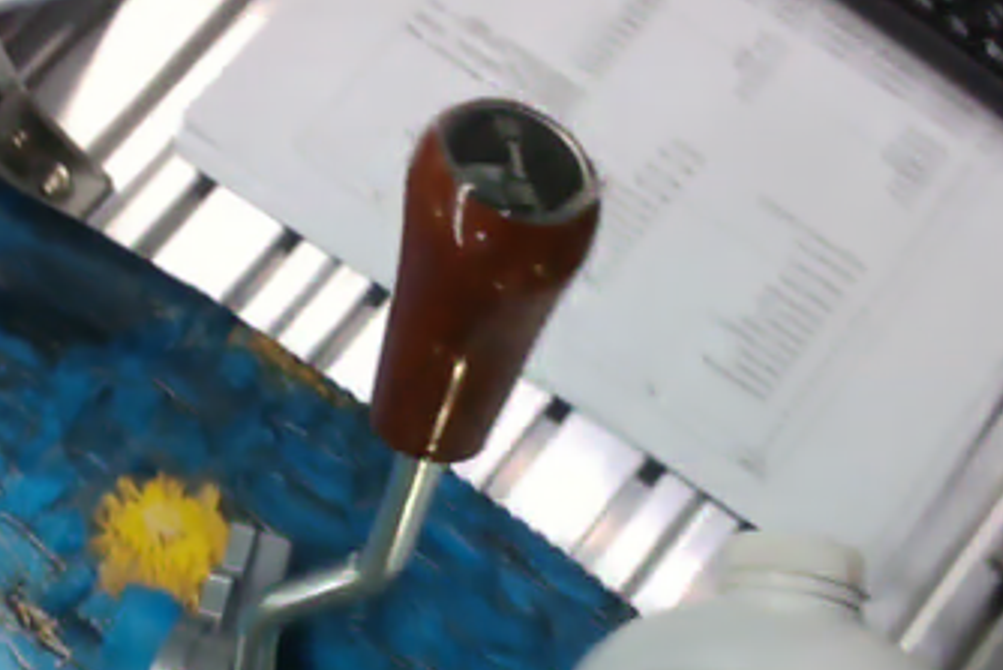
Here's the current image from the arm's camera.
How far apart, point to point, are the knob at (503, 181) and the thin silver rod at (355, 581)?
About 12.0 cm
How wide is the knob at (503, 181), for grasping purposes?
About 3.3 cm
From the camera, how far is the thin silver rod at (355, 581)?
About 34.3 cm
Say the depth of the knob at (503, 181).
About 26.0 cm
